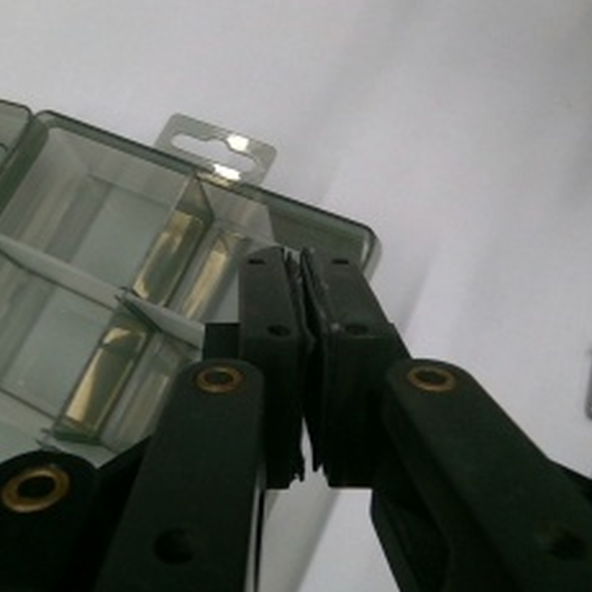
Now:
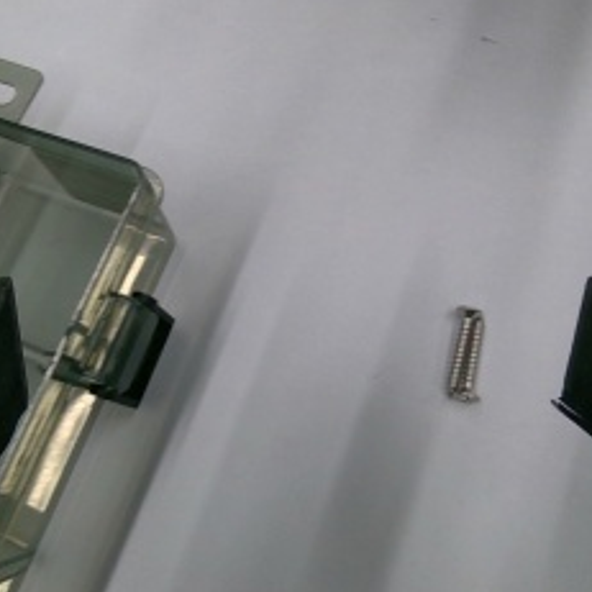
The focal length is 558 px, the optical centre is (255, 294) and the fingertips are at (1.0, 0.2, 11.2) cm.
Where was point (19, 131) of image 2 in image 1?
[269, 197]
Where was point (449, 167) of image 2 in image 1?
[584, 232]
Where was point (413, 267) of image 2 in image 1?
[558, 313]
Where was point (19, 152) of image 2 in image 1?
[249, 208]
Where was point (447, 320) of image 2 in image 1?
[588, 357]
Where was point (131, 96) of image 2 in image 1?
[315, 159]
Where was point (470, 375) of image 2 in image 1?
out of view
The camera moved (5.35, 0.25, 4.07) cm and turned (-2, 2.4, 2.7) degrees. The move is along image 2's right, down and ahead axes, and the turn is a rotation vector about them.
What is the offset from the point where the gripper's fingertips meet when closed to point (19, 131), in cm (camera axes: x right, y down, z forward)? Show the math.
In image 1: (269, 197)
Lens distortion: small
Without the rotation = (269, 197) rotated by (2, -2.4, -2.7) degrees = (241, 177)
Disparity in x = 241 - 19 = 222 px
Pixels from centre = 241 - 255 = -14 px
Depth = (focal length × move right - pixels from centre × move ahead) / disparity = (558 × 5.35 - (-14) × 4.07) / 222 = (2985.3 - (-56.98)) / 222 = 3042.28 / 222 = 13.7 cm
Right of the camera = (x - centre x) × depth / focal length = (19 - 255) × 13.7 / 558 = -5.8 cm
Down from the camera = (y - centre y) × depth / focal length = (131 - 294) × 13.7 / 558 = -4.0 cm
From the fingertips = (right, down, depth) - fingertips = (-5.8, -4.0, 13.7) - (1.0, 0.2, 11.2) = (-6.8, -4.2, 2.5) cm
Would closing now pinch that exact spot? no
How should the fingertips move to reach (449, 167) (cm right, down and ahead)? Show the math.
In image 1: (584, 232)
Lens distortion: small
Without the rotation = (584, 232) rotated by (2, -2.4, -2.7) degrees = (551, 199)
Disparity in x = 551 - 449 = 102 px
Pixels from centre = 551 - 255 = 296 px
Depth = (focal length × move right - pixels from centre × move ahead) / disparity = (558 × 5.35 - 296 × 4.07) / 102 = (2985.3 - 1204.72) / 102 = 1780.58 / 102 = 17.5 cm
Right of the camera = (x - centre x) × depth / focal length = (449 - 255) × 17.5 / 558 = 6.1 cm
Down from the camera = (y - centre y) × depth / focal length = (167 - 294) × 17.5 / 558 = -4.0 cm
From the fingertips = (right, down, depth) - fingertips = (6.1, -4.0, 17.5) - (1.0, 0.2, 11.2) = (5.1, -4.2, 6.3) cm
Would closing now pinch that exact spot? no
